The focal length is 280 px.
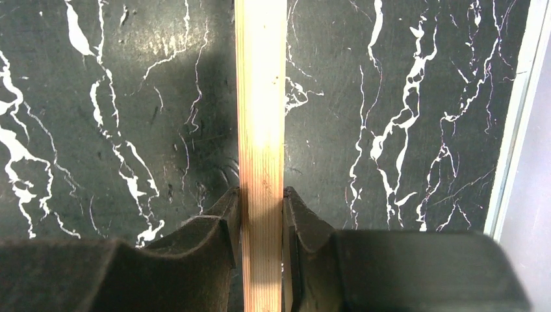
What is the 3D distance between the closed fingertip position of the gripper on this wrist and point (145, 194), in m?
0.101

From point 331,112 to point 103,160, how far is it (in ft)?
0.546

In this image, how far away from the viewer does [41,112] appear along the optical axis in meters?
0.170

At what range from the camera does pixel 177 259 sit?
0.154ft

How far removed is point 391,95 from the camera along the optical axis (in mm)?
229

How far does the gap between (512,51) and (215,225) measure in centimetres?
30.2

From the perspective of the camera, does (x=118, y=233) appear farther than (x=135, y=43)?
Yes

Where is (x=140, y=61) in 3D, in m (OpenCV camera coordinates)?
(-0.085, -0.061, 0.176)

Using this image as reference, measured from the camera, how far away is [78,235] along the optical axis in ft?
0.647

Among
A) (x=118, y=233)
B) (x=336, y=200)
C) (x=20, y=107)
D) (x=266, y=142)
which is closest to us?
(x=266, y=142)

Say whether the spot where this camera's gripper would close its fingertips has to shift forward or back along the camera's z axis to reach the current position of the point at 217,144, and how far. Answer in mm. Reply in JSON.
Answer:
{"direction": "forward", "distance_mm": 55}

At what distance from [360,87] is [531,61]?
17.7cm

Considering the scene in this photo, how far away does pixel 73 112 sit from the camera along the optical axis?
175 millimetres

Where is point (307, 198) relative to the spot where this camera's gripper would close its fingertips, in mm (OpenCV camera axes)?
(34, 16, 88)

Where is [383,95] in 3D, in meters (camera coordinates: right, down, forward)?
(0.087, -0.051, 0.228)

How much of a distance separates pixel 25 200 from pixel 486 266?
0.791 feet

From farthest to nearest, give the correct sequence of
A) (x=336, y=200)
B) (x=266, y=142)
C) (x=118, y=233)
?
(x=336, y=200)
(x=118, y=233)
(x=266, y=142)

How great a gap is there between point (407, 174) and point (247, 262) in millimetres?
187

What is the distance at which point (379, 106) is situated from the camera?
0.229m

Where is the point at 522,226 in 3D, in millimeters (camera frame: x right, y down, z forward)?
(294, 81, 332)

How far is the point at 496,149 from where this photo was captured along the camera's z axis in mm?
278

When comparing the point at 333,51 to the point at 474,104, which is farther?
the point at 474,104

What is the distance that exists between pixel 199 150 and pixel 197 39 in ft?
0.242

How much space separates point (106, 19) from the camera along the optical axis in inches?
6.50

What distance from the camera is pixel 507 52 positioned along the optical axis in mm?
246

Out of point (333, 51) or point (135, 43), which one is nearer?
point (135, 43)

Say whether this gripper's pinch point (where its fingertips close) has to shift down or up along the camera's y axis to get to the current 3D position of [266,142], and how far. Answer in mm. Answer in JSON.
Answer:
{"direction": "up", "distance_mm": 25}
